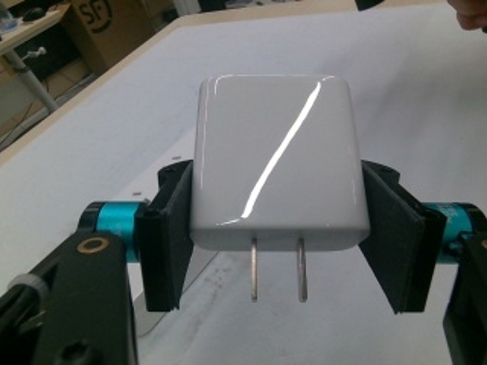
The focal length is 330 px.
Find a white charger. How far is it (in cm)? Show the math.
Location: (279, 195)
Edges: (192, 187), (362, 187)
Span in the image = 362 − 192 = 170 px
Actual span ≈ 5.0 cm
Distance = focal length × actual span / span in the image = 330 × 5.0 / 170 = 9.7 cm
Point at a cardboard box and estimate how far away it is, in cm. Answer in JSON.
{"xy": [107, 25], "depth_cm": 243.5}
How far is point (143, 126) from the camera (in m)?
0.375
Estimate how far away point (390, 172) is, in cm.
9.9
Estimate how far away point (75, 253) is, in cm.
6.8
